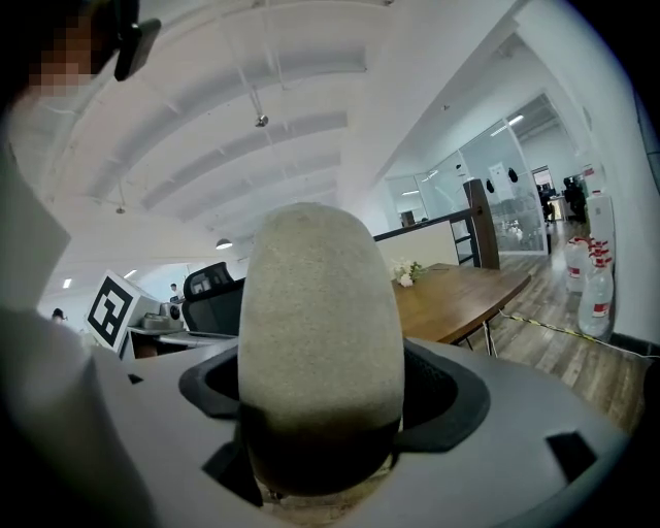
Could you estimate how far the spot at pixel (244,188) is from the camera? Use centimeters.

384.4cm from the camera.

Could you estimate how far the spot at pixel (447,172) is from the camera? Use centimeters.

279.2cm from the camera.

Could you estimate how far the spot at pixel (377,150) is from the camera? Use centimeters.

231.0cm from the camera.

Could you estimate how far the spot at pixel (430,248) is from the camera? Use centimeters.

95.7cm from the camera.

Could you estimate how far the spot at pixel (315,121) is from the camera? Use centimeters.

259.5cm from the camera.

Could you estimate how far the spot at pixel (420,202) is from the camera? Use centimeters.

347.5cm from the camera.

